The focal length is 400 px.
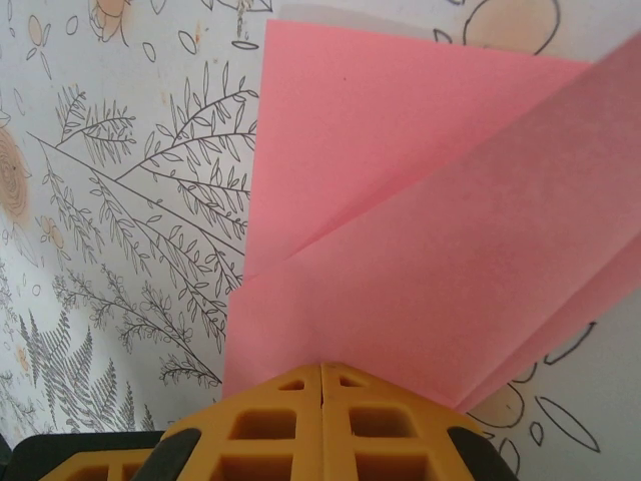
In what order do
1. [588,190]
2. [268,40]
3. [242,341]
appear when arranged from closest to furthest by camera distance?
[588,190], [268,40], [242,341]

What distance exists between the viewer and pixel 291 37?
0.251 feet

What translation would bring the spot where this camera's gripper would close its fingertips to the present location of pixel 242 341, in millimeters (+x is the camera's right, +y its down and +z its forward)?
(-22, -7, 13)

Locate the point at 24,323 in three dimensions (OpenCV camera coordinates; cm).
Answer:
(-16.5, 4.6, 21.7)

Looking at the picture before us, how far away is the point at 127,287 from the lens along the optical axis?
0.458ft

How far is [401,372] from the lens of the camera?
0.261 feet

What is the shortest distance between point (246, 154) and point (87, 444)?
0.09 m

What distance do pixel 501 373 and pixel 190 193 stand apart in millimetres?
84

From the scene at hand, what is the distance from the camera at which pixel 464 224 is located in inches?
2.58

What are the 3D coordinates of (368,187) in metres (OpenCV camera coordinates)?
(0.009, -0.010, 0.074)

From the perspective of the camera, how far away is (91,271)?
0.502ft

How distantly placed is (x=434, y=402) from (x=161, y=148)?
0.09 metres

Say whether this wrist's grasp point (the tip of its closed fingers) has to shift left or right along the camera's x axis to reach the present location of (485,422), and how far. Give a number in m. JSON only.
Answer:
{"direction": "right", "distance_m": 0.030}

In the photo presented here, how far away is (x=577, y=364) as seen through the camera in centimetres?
6.2

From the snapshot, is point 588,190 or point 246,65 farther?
point 246,65

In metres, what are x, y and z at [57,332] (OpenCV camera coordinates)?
(-0.129, 0.045, 0.191)

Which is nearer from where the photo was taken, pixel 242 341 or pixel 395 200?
pixel 395 200

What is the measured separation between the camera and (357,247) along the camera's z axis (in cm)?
7.9

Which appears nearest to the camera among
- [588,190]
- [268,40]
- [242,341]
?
[588,190]

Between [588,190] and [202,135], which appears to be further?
[202,135]

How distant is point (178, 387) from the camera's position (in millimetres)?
135

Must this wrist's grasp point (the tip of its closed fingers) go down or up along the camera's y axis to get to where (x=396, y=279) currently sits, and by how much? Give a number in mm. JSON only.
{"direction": "up", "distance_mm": 27}

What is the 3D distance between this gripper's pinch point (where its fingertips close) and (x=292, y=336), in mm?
13

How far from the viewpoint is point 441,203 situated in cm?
6.7

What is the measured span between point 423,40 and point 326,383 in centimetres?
6.5

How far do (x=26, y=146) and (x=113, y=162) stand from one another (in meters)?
0.07
